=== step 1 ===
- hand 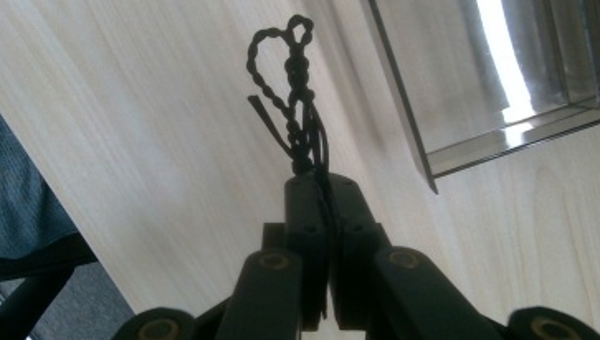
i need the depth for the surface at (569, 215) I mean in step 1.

20.0 cm

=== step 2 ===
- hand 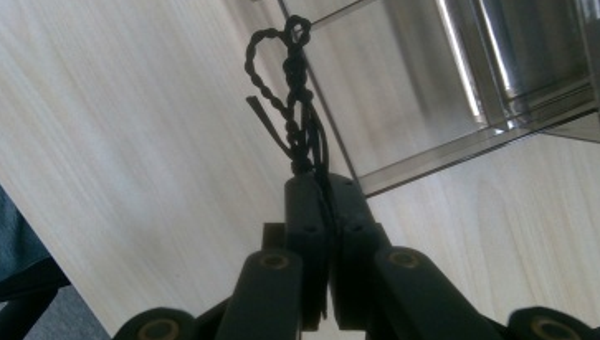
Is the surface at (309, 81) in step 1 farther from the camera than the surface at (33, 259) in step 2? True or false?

False

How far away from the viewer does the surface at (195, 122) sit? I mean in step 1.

18.6 cm

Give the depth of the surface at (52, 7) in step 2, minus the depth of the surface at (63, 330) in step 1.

-75.2 cm

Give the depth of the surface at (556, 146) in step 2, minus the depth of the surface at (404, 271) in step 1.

13.6 cm

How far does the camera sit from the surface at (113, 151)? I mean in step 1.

18.8 cm

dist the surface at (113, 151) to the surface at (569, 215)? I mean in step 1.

24.9 cm

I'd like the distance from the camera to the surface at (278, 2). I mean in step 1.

17.2 cm

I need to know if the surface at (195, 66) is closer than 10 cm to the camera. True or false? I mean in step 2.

False

